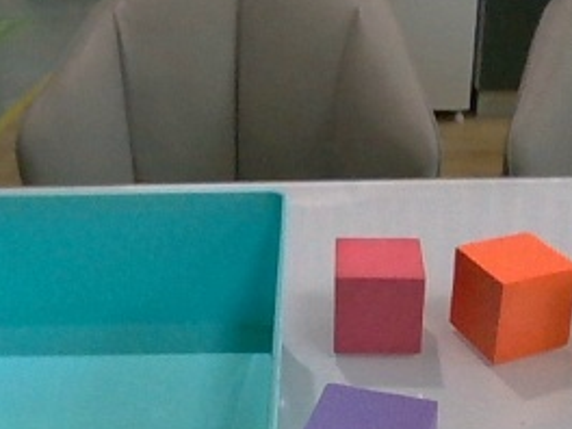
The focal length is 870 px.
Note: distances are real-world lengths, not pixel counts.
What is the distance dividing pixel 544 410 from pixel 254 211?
0.224 m

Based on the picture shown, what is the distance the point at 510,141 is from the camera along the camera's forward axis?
97.7 centimetres

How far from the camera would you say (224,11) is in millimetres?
1065

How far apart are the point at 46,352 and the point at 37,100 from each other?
0.510 metres

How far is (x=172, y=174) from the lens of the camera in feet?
3.541

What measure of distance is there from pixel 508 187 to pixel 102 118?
1.570 ft

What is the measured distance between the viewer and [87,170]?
1024 mm

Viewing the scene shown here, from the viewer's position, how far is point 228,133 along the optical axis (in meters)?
1.077

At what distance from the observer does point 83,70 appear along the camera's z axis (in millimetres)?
1029

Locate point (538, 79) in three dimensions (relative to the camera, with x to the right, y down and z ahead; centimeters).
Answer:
(28.8, -15.3, 99.9)

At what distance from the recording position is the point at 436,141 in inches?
37.49

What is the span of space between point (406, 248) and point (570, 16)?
1.850ft

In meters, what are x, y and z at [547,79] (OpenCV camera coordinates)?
(0.297, -0.152, 0.995)

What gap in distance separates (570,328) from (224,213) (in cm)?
25.6

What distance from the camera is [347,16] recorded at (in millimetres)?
1020

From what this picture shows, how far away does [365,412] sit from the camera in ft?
1.362

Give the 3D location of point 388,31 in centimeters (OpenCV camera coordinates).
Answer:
(11.8, -20.7, 101.2)
